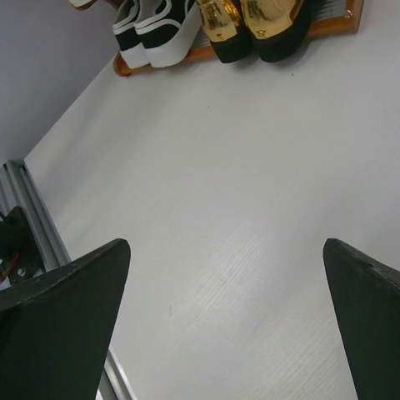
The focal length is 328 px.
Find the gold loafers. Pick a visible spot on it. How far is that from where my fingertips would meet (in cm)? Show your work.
Where the fingertips would meet: pixel (225, 247), depth ≈ 14.9 cm
Gold loafers: pixel (252, 21), depth ≈ 44.0 cm
Ahead = object depth − fingertip depth = 44.0 − 14.9 = 29.1 cm
Right of the fingertips ≈ 2.8 cm
Down from the fingertips ≈ -26.6 cm
Distance = √(ahead² + right² + down²) = √(29.1² + 2.8² + (-26.6)²) = 39.5 cm
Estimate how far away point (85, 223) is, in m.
0.566
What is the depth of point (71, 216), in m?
0.593
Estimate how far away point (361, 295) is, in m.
0.108
